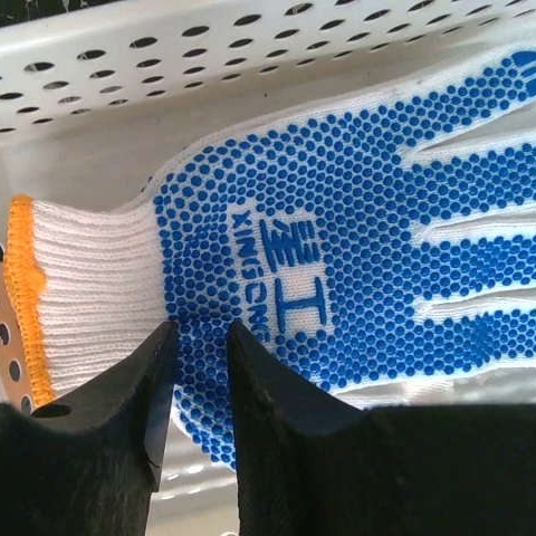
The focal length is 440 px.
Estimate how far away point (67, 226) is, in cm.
14.0
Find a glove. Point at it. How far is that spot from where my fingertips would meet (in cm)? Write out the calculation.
Where the fingertips would meet: at (202, 330), depth ≈ 14.9 cm
Glove: at (383, 251), depth ≈ 15.0 cm
Forward = object depth - fingertip depth = 15.0 - 14.9 = 0.1 cm
Right of the fingertips ≈ 6.2 cm
Down from the fingertips ≈ -2.7 cm
Total distance = sqrt(forward^2 + right^2 + down^2) = sqrt(0.1^2 + 6.2^2 + (-2.7)^2) = 6.8 cm
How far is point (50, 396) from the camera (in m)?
0.144
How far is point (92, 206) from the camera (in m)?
0.190
